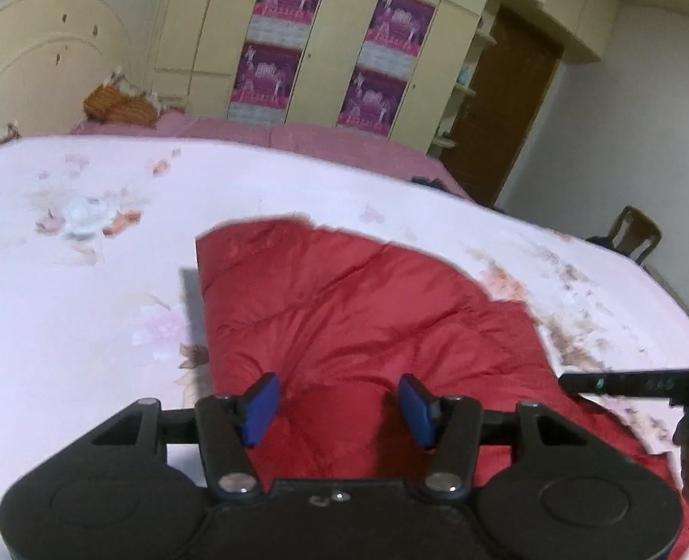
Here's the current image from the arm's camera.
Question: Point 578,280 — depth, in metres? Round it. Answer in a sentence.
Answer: Looking through the camera, point 578,280 is about 0.60 m away.

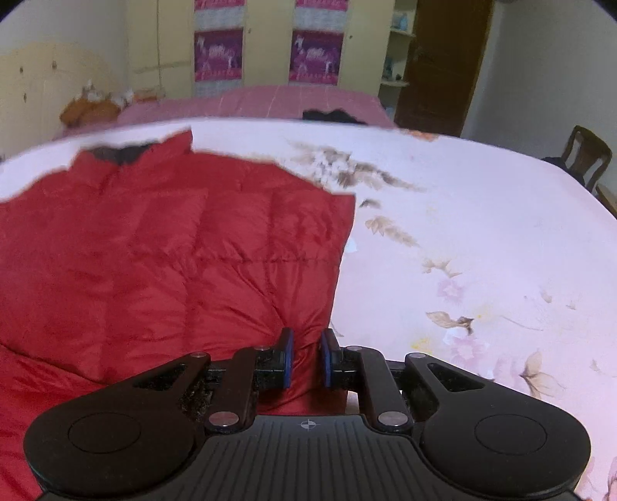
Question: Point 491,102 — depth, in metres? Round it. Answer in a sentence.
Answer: Looking through the camera, point 491,102 is about 2.38 m away.

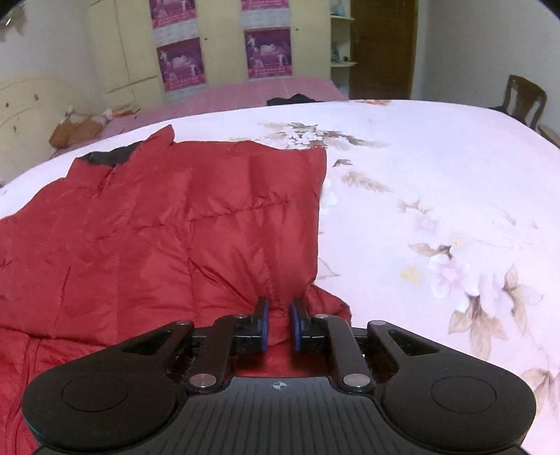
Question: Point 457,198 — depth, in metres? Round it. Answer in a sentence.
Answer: Looking through the camera, point 457,198 is about 0.26 m away.

